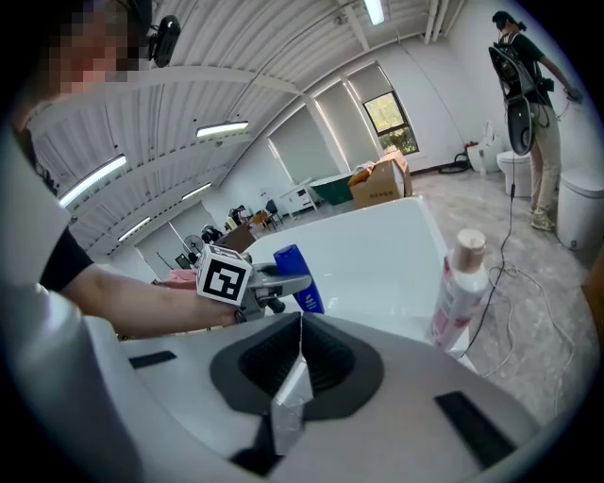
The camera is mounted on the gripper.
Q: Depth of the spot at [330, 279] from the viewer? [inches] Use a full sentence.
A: The distance from the camera to the spot at [330, 279] is 38.8 inches.
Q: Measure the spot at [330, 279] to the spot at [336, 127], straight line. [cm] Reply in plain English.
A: Straight-line distance, the spot at [330, 279] to the spot at [336, 127]: 358.4 centimeters.
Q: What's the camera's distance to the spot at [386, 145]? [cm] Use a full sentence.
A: Seen from the camera, the spot at [386, 145] lies at a depth of 266.5 centimeters.
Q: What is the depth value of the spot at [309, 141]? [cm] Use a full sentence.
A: The spot at [309, 141] sits 327.5 centimeters from the camera.
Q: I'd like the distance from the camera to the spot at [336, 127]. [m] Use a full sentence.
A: In this image, the depth of the spot at [336, 127] is roughly 2.834 meters.
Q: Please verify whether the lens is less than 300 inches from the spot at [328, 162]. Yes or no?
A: yes
